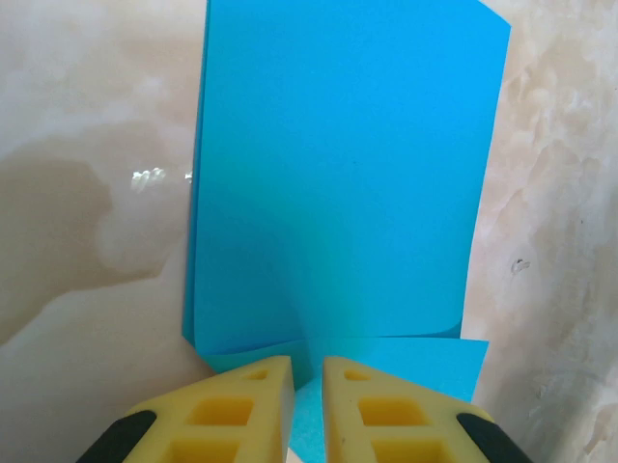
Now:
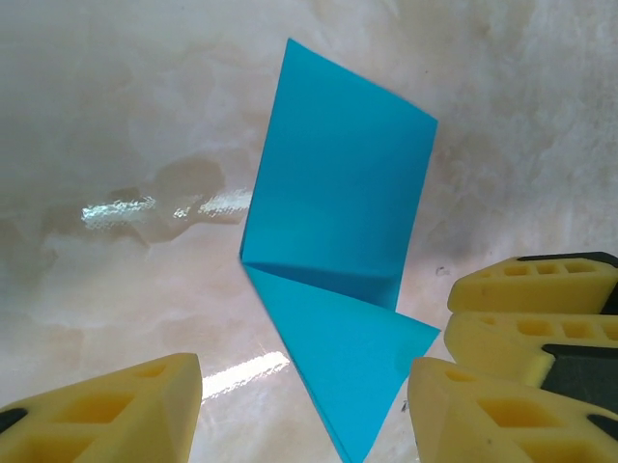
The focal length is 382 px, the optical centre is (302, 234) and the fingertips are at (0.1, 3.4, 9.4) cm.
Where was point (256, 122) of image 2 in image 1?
[165, 61]
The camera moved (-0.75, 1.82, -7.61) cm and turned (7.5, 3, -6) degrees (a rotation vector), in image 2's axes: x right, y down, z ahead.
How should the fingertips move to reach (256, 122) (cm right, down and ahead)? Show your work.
Same point in image 1: (165, 61)
Lens distortion: small
Without the rotation = (165, 61) rotated by (-7.5, -3, 6) degrees = (166, 102)
Parallax in x = 166 - 256 = -90 px
Pixels from centre = 166 - 302 = -136 px
Depth = (focal length * move right - pixels from centre * move ahead) / parallax = (382 * (-0.75) - (-136) * (-7.61)) / (-90) = (-286.5 - 1034.96) / (-90) = -1321.46 / (-90) = 14.7 cm
Right of the camera = (x - centre x) * depth / focal length = (256 - 302) * 14.7 / 382 = -1.8 cm
Down from the camera = (y - centre y) * depth / focal length = (122 - 234) * 14.7 / 382 = -4.3 cm
Offset = (right, down, depth) - fingertips = (-1.8, -4.3, 14.7) - (0.1, 3.4, 9.4) = (-1.9, -7.7, 5.3) cm
Would the fingertips close on that exact spot? no
